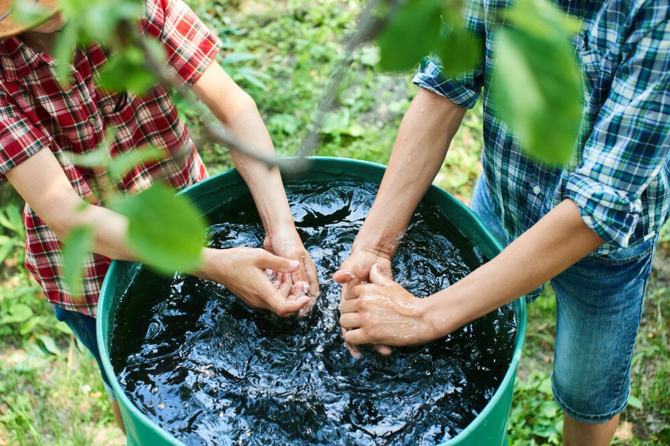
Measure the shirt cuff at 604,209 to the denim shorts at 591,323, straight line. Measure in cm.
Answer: roughly 31.0 cm
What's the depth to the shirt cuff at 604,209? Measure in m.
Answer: Close to 1.038 m.
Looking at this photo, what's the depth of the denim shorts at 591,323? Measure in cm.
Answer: 129.4 cm from the camera.
